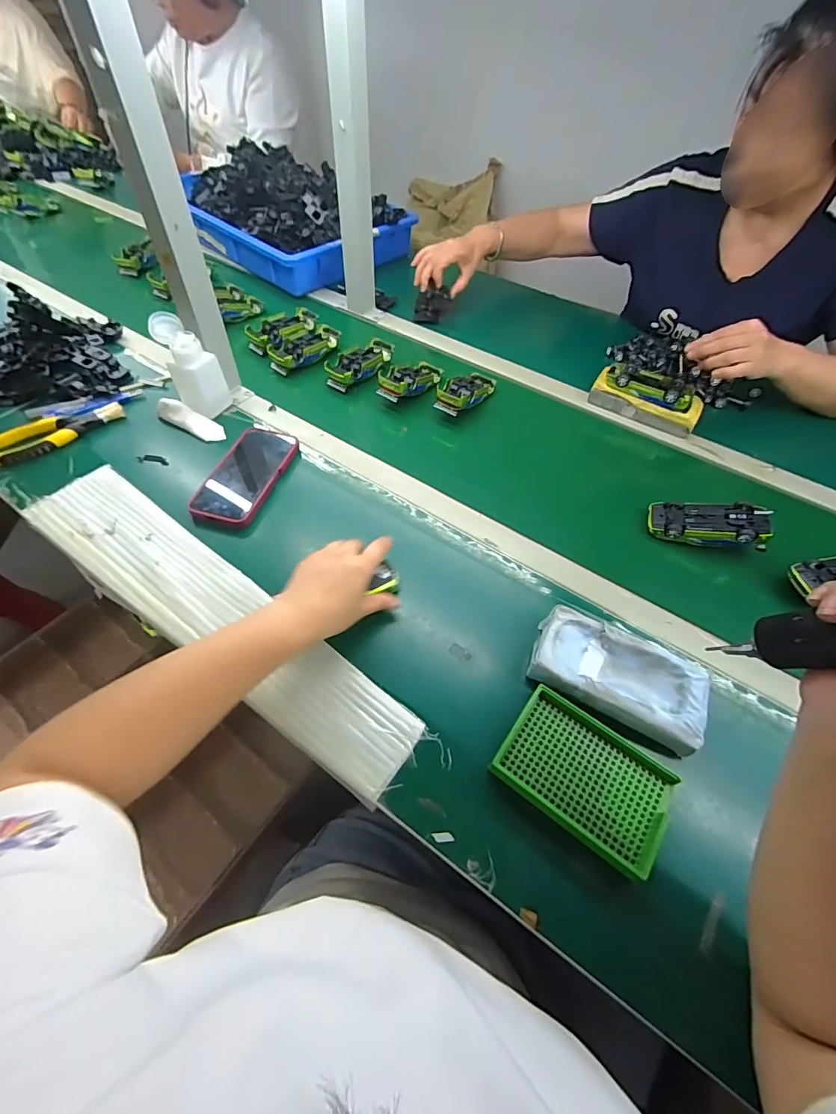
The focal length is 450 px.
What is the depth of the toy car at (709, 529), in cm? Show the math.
Edges: (646, 519), (772, 528)
Actual size ~ 16.1 cm
Size in the image = sqrt((772 - 646)**2 + (528 - 519)**2) = 126 px
Depth = focal length * actual size / size in the image = 450 * 16.1 / 126 = 57.5 cm
